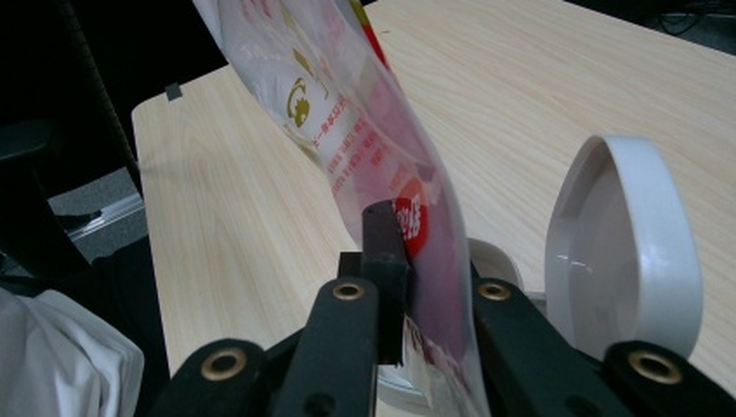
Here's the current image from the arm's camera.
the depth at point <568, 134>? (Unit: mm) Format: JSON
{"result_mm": 355}
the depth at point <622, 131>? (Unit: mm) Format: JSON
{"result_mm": 345}
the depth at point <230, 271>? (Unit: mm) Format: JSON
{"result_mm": 326}
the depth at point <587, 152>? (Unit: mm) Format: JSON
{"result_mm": 124}
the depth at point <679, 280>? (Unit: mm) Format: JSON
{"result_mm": 79}
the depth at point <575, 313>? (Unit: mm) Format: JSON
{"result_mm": 141}
